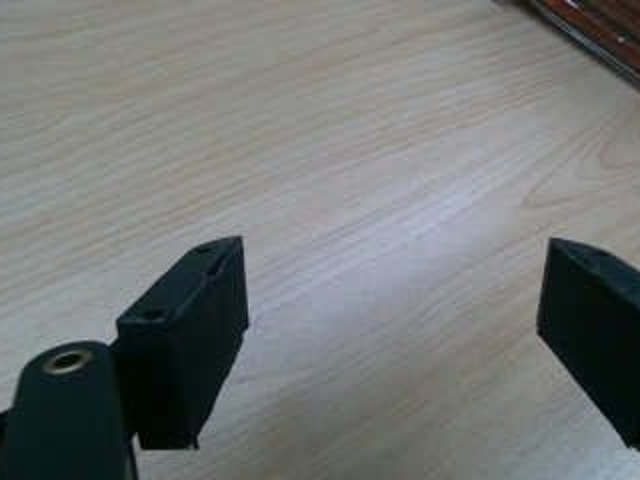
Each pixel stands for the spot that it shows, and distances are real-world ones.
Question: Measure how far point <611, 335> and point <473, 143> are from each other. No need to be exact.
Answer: approx. 0.12 m

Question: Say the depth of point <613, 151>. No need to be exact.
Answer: approx. 0.18 m

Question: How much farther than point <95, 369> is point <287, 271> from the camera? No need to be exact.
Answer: approx. 0.08 m

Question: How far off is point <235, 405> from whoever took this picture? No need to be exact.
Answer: approx. 0.12 m

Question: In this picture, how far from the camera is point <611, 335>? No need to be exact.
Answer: approx. 0.07 m

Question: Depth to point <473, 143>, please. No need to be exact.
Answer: approx. 0.18 m

